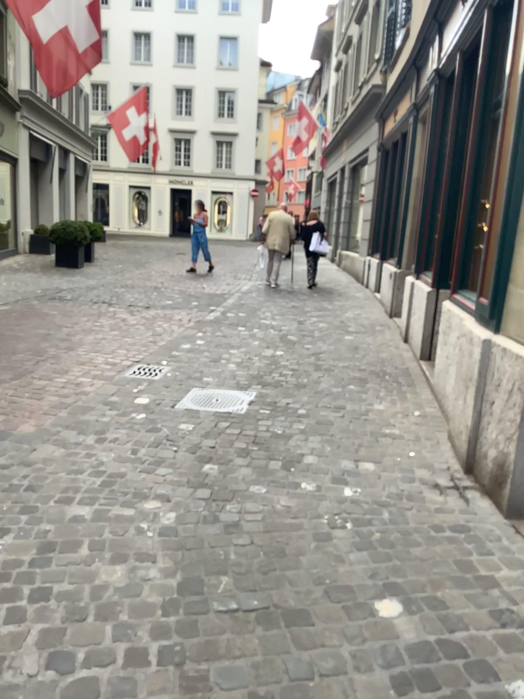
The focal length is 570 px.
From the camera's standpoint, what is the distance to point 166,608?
6.58 feet

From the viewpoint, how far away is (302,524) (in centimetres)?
260

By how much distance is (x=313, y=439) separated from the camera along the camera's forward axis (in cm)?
362

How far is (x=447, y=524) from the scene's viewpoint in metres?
2.65

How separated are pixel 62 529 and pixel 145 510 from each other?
36 cm

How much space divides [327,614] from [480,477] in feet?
4.68

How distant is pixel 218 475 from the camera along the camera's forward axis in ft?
10.0

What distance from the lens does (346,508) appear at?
2.77 metres

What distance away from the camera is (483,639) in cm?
190

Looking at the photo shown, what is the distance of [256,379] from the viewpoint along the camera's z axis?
16.0ft

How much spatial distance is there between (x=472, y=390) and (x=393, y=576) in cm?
124

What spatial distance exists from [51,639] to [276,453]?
1.74 meters

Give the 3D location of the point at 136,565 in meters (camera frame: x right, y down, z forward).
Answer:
(-0.49, 0.87, 2.24)

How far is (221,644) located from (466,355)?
2.09 m

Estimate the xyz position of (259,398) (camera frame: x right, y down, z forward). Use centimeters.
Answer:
(-1, 43, 438)

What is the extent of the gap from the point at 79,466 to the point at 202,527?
91cm

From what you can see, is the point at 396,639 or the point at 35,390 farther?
the point at 35,390

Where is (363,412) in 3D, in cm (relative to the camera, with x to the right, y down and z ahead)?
(74, 51, 414)

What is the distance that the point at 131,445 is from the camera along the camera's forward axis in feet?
11.1
